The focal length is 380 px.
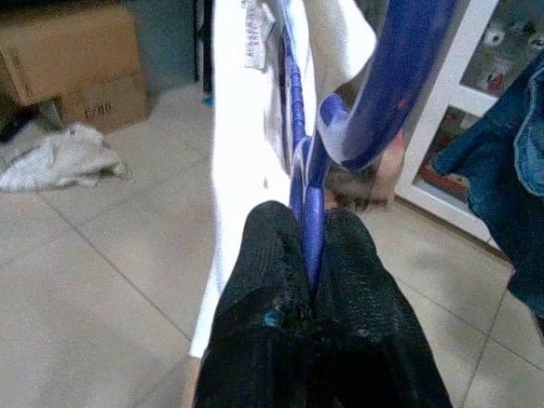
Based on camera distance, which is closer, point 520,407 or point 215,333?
point 215,333

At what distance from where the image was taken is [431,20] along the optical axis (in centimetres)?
6.3

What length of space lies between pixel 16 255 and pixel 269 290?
3.942 feet

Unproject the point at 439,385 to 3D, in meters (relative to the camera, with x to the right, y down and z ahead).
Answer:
(0.025, 0.027, 0.057)

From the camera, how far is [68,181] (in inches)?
48.13

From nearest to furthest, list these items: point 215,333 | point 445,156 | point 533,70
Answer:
point 215,333, point 533,70, point 445,156

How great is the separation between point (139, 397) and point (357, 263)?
2.939 feet

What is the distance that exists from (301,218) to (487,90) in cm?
110.8

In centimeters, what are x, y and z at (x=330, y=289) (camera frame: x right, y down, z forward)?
(1.1, 1.5, 6.9)

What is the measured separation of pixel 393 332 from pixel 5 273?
1.184 meters

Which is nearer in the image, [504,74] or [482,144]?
[482,144]

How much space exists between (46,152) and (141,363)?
84.2 centimetres

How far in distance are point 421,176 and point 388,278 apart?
1.268m

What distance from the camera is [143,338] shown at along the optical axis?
0.902 m

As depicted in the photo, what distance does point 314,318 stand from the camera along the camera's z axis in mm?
63

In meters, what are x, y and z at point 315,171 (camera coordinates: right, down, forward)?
(0.010, -0.007, 0.088)

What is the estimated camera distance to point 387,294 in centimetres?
6.5

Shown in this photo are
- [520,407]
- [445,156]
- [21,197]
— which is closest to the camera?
[445,156]

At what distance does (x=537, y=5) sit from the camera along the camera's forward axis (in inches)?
34.20

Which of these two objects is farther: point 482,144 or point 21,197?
point 21,197

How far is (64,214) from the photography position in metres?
1.154

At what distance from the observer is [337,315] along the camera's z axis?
0.210 feet

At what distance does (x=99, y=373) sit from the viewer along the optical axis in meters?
0.839
